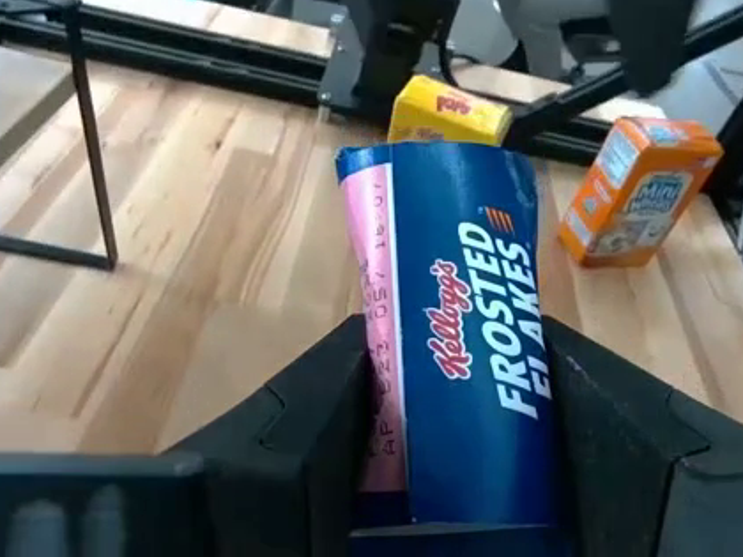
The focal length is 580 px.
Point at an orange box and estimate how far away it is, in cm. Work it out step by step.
Location: (658, 156)
Edge pixels: (589, 264), (679, 122)
Span in the image = √((679 − 589)² + (264 − 122)²) = 168 px
Real span ≈ 13.1 cm
Depth = focal length × real span ÷ span in the image = 580 × 13.1 ÷ 168 = 45.2 cm
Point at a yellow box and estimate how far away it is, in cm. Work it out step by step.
Location: (443, 114)
Edge pixels: (394, 109), (510, 111)
Span in the image = √((510 − 394)² + (111 − 109)²) = 116 px
Real span ≈ 7.9 cm
Depth = focal length × real span ÷ span in the image = 580 × 7.9 ÷ 116 = 39.5 cm
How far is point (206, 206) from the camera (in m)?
0.443
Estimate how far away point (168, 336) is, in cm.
35.3
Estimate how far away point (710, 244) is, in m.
0.553
